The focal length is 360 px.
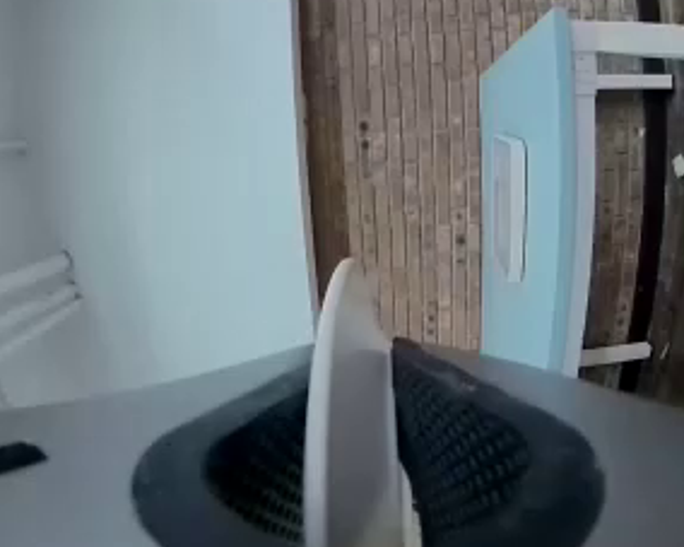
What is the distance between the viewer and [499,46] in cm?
105.0

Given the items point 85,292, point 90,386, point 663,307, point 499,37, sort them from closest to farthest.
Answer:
point 499,37 < point 663,307 < point 85,292 < point 90,386

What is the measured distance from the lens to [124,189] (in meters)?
1.485

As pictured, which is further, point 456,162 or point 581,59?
point 456,162

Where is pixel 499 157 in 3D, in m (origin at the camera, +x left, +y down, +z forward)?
(-0.386, -0.268, 0.804)

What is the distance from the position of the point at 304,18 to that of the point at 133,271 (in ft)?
4.418

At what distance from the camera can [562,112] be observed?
0.440 meters

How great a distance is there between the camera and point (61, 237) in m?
1.696

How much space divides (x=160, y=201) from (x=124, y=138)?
325 mm

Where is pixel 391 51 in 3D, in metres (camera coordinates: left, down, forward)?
(-0.172, -0.798, 1.147)

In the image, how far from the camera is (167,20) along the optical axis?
1166mm

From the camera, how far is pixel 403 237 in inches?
55.43

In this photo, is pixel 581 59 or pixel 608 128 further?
pixel 608 128

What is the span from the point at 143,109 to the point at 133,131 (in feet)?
0.351

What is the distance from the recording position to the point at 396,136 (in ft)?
4.150

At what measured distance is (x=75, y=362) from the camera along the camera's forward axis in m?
2.008

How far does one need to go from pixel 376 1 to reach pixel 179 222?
119.2 centimetres
